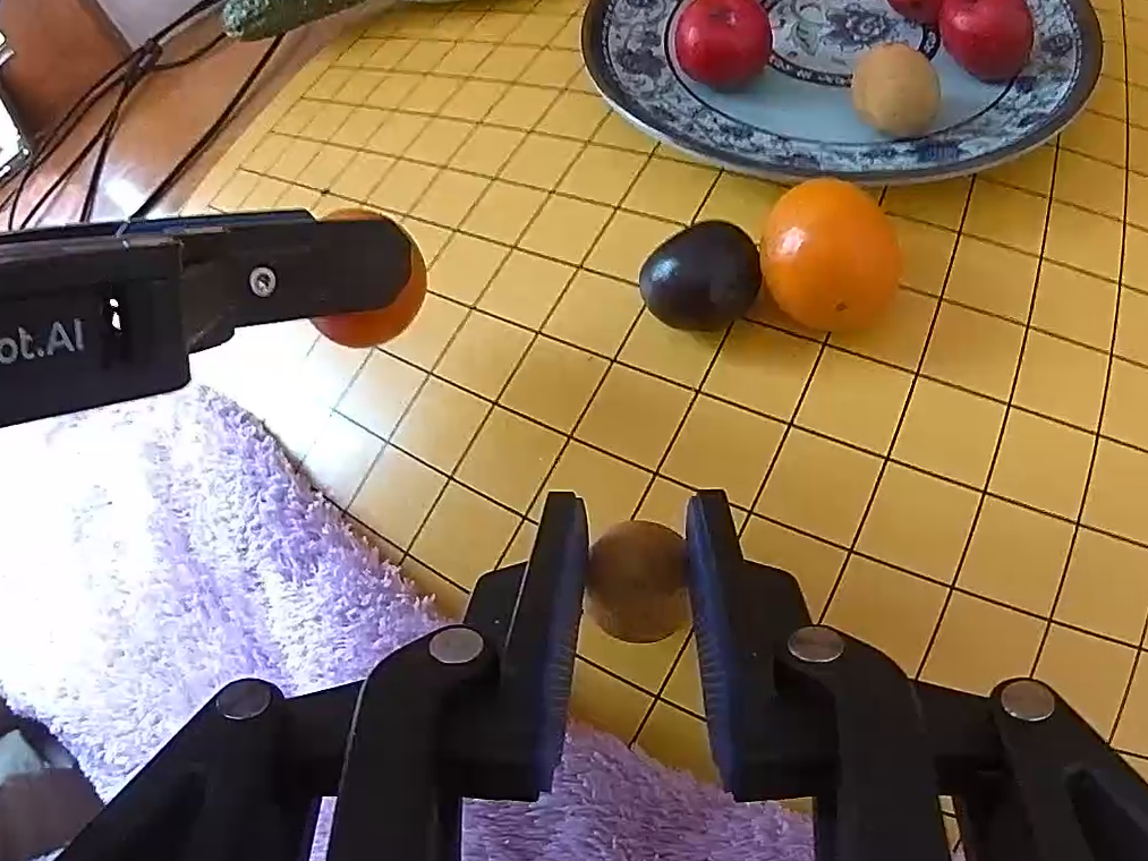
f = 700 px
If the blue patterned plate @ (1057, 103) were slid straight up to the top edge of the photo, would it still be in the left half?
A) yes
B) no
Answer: B
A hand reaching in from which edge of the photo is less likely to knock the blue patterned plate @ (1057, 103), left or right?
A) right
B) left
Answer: B
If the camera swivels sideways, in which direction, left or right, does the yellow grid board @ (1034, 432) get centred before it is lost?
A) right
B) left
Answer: A
